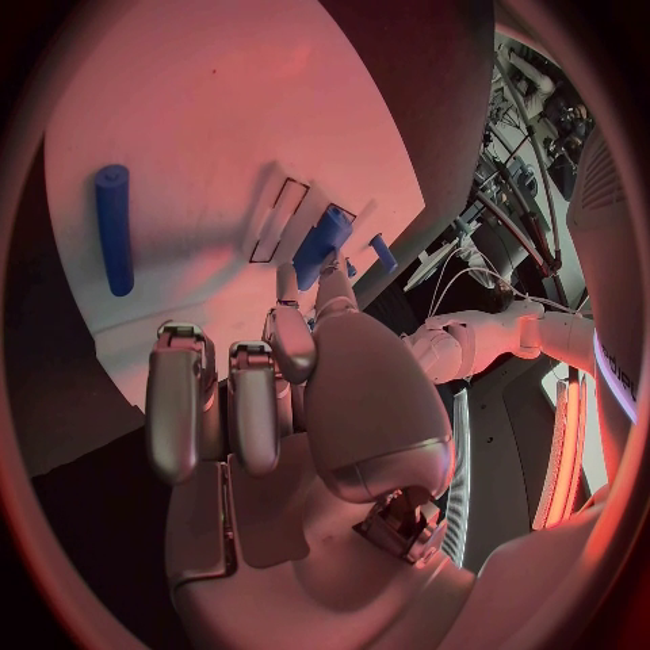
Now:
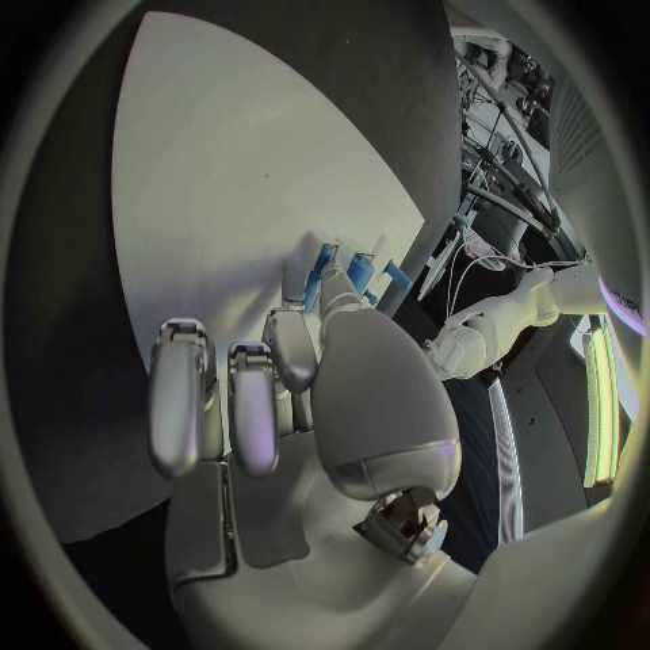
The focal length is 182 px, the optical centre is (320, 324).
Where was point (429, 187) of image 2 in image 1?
[437, 171]
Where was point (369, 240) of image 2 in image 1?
[357, 201]
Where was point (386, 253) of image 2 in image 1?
[374, 223]
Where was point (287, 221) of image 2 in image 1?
[242, 139]
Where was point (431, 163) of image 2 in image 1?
[444, 143]
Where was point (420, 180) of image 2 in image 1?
[428, 157]
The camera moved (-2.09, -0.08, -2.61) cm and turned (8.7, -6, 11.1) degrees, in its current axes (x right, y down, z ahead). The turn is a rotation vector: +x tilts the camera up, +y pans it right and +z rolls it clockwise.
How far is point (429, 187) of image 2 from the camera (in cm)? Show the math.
In image 1: (437, 171)
Lens distortion: too large to triangulate
Depth by eye ≈ 22.9 cm
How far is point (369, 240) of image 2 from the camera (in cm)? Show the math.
In image 1: (357, 201)
Lens distortion: too large to triangulate
Depth by eye ≈ 18.7 cm
